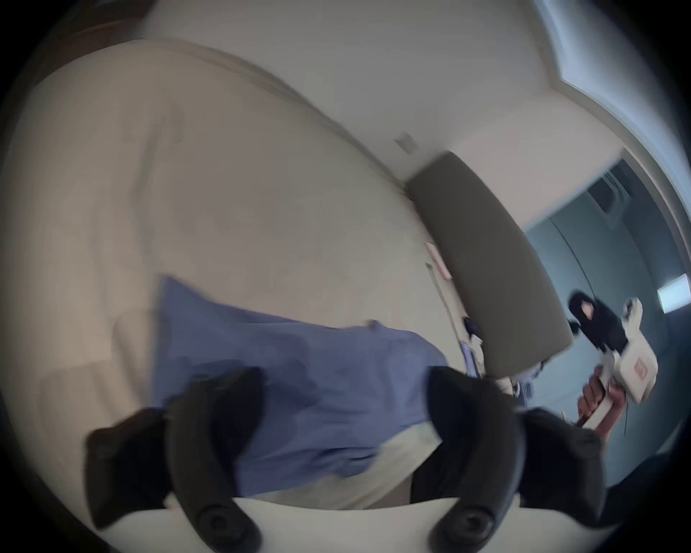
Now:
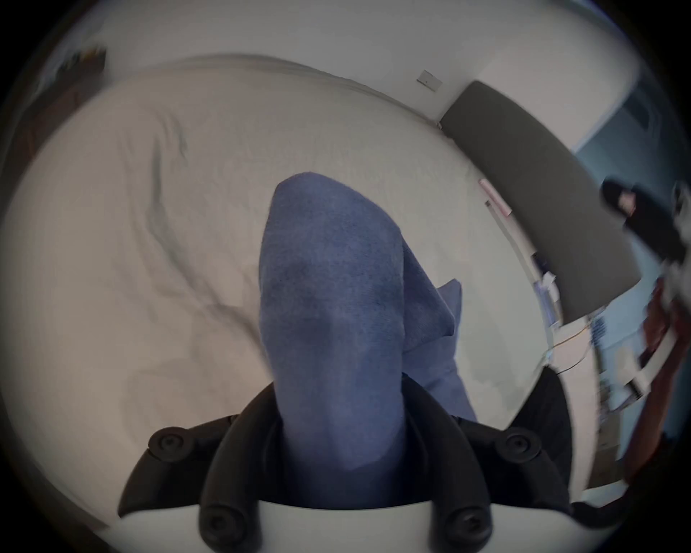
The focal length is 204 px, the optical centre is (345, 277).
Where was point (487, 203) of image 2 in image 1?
[428, 265]
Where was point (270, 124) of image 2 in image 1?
[258, 147]
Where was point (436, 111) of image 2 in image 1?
[405, 172]
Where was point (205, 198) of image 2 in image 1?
[184, 197]
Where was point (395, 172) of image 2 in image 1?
[352, 222]
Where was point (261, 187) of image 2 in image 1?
[235, 204]
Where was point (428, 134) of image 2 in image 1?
[391, 193]
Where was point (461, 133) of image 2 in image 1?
[422, 198]
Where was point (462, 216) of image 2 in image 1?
[402, 273]
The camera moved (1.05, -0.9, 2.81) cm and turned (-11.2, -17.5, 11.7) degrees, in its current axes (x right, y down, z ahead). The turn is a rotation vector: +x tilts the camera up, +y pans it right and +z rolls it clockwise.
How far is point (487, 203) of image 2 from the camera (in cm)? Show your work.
Match in image 1: (428, 265)
Lens distortion: too large to triangulate
Depth by eye ≈ 59.6 cm
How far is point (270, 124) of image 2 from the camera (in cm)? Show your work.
Match in image 1: (258, 147)
Lens distortion: too large to triangulate
Depth by eye ≈ 29.9 cm
